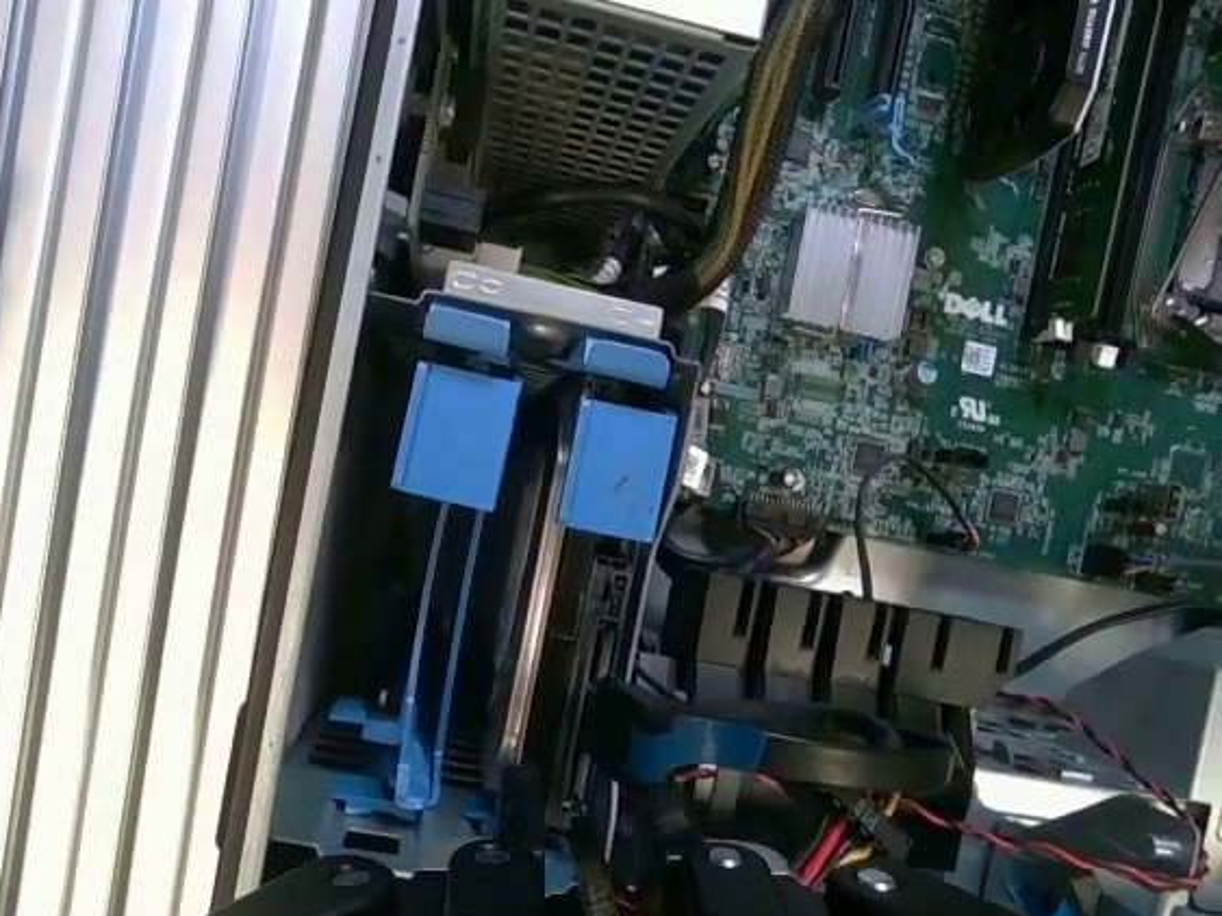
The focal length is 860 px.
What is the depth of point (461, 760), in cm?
21.4
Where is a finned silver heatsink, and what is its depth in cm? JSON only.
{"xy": [854, 255], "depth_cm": 30.9}
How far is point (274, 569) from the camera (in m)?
0.157
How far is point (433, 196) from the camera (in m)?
0.182
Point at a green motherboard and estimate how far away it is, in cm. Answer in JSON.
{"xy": [1084, 465], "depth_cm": 33.2}
